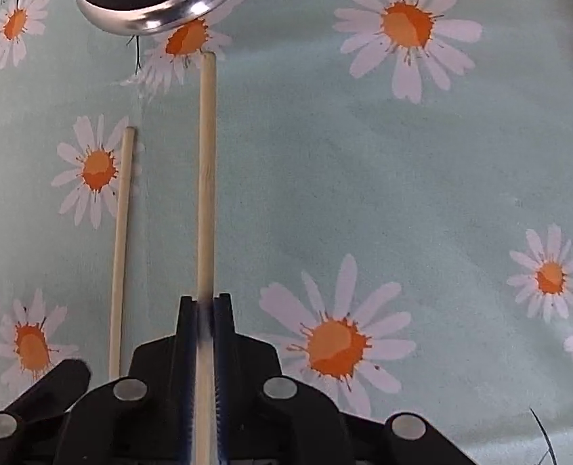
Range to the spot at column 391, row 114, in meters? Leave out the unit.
0.157
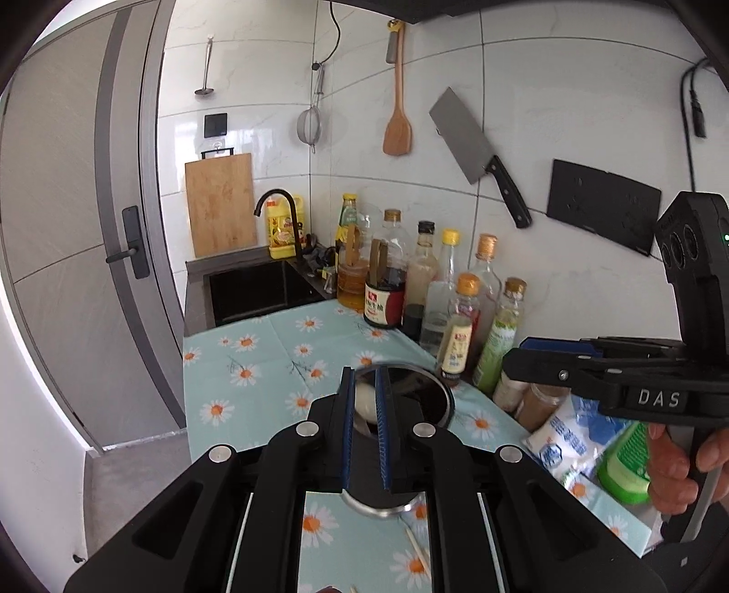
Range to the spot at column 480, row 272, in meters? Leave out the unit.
0.428
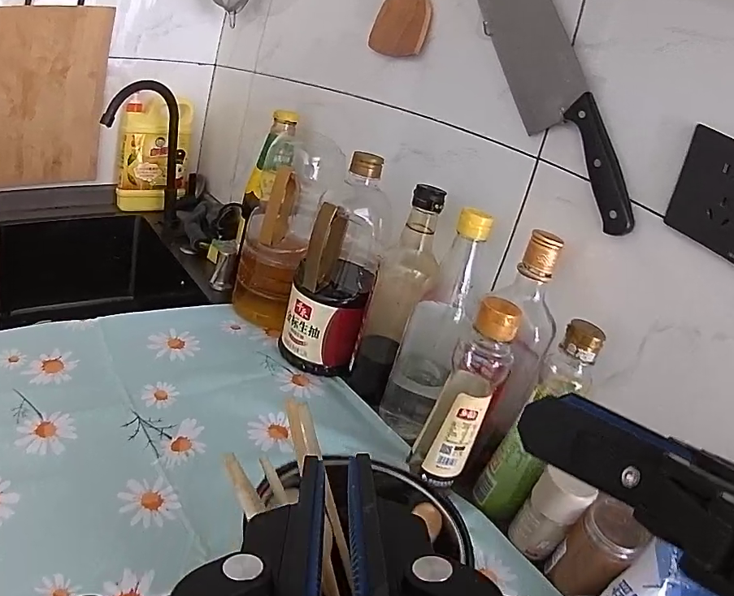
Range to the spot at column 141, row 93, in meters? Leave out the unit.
0.870
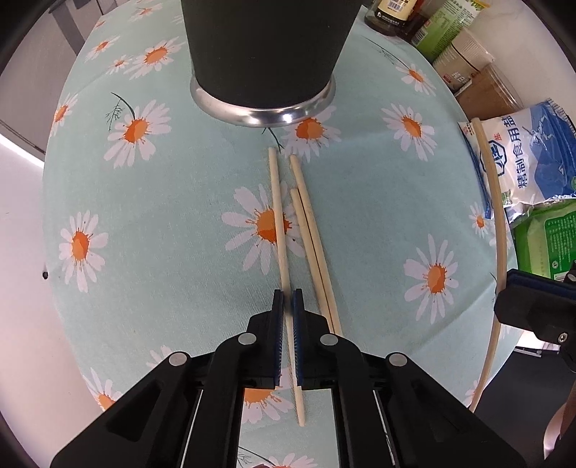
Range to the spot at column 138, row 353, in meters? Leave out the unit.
0.112
